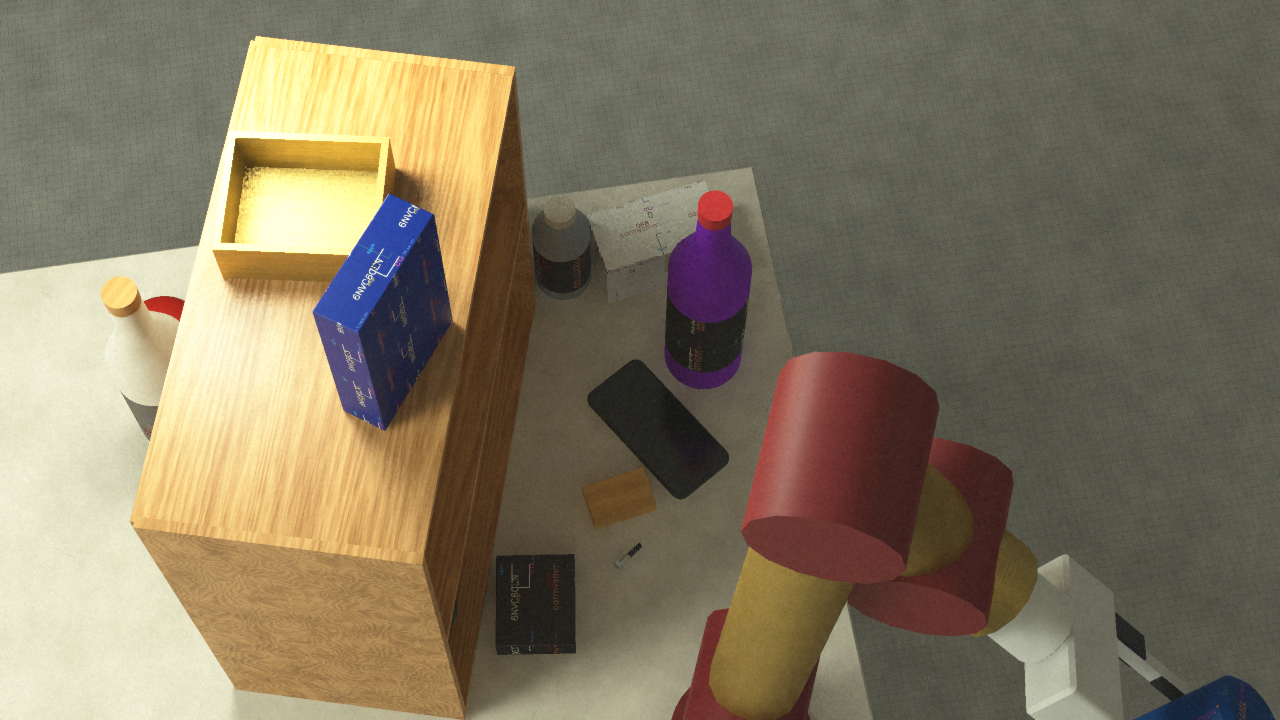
est. distance the box seen at column 535, row 604 to the bottle seen at column 561, row 249:
1.1 ft.
the block seen at column 619, row 498 farther than the tray seen at column 297, row 202 by:
1.1 ft.
foreground pick, the bottle seen at column 561, row 249 vs the spot at column 425, row 37:
The bottle seen at column 561, row 249.
the box seen at column 535, row 604 depth from viewpoint:
6.2 ft.
closest between the spot at column 1173, row 351 and the spot at column 290, row 225:
The spot at column 290, row 225.
the spot at column 757, row 425 observed depth:
6.5 ft.
depth at the spot at column 837, row 447:
3.8 ft.
